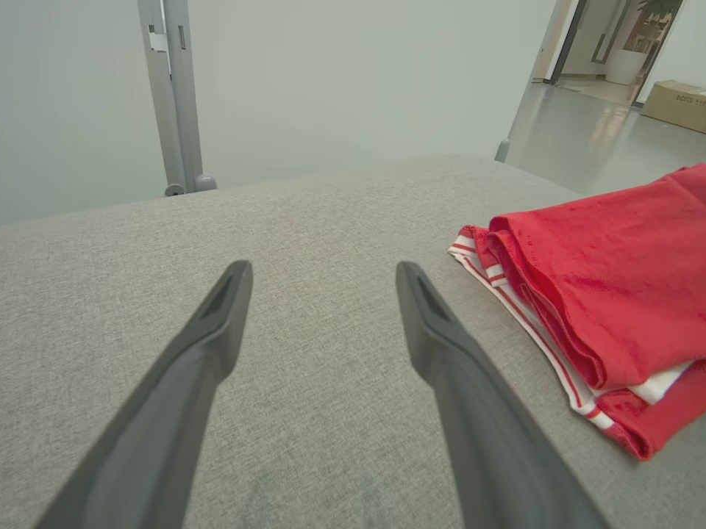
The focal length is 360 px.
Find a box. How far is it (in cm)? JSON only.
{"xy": [684, 105], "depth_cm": 241.2}
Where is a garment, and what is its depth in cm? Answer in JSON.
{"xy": [638, 285], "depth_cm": 23.7}
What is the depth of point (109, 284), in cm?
24.9
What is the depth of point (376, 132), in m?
0.884
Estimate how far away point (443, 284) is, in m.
0.278
